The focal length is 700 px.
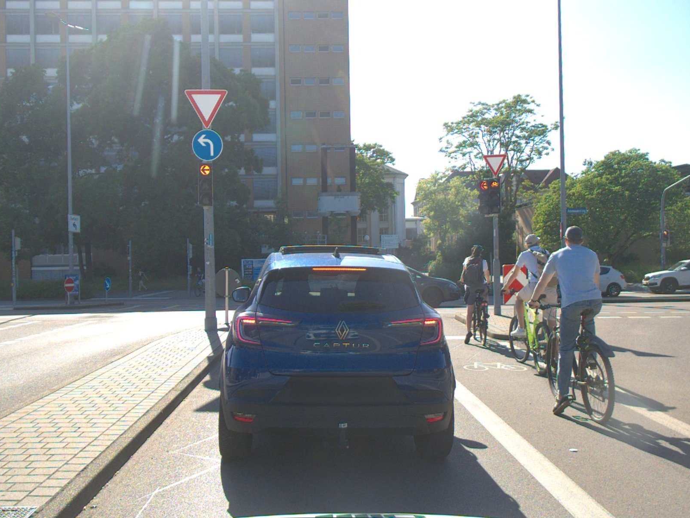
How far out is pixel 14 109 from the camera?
49.7m

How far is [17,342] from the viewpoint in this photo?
1405 cm

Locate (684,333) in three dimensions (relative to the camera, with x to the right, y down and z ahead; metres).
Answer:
(6.70, 1.40, 13.85)

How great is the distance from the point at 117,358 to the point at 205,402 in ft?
13.5

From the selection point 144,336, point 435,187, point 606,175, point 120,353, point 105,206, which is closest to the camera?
point 120,353

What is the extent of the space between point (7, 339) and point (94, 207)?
3536 centimetres

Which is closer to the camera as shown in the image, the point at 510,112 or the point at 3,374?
the point at 3,374

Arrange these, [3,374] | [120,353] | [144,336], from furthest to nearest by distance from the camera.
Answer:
[144,336] → [120,353] → [3,374]

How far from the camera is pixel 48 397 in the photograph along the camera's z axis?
7105mm

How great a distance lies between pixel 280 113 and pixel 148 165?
31.5 m

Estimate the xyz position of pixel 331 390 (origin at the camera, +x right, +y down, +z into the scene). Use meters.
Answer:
(-0.09, 0.86, 4.78)

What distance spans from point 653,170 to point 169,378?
4052cm

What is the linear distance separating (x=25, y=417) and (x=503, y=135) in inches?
2518

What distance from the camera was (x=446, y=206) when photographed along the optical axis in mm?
76142

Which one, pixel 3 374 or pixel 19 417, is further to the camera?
pixel 3 374

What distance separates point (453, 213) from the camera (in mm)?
76182

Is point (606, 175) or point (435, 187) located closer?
point (606, 175)

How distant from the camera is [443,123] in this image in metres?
68.5

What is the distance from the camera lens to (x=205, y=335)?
12.7 metres

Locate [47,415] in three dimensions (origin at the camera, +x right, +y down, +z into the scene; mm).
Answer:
(-2668, 1340, 6212)

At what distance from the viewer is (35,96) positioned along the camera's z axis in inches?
1940

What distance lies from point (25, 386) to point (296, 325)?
512cm

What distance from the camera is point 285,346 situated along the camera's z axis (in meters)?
4.85
